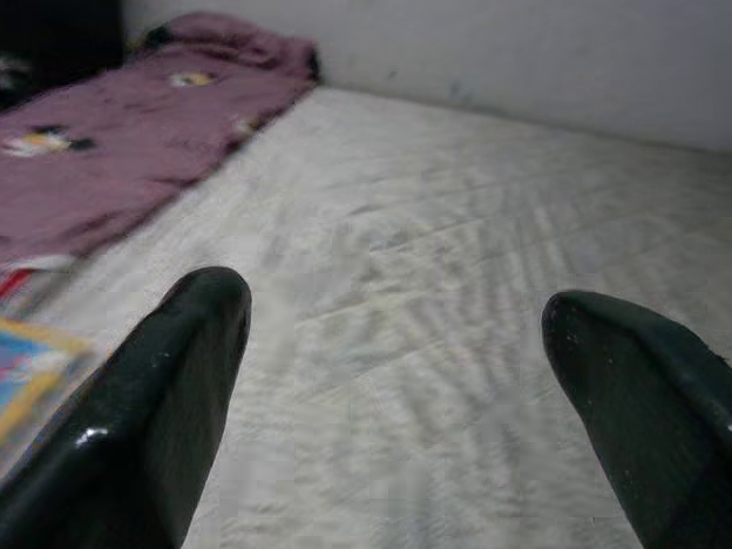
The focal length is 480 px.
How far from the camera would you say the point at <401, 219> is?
Approx. 0.713 meters.
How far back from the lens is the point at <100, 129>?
Approx. 0.806 meters.
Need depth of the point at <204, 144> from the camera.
Approx. 0.799 meters.
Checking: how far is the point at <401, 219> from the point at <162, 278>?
Approx. 0.345 meters.
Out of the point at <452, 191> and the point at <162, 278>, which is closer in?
The point at <162, 278>.
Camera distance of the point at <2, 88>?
Approx. 1.079 meters.
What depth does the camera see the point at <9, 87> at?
Approx. 1.078 meters.
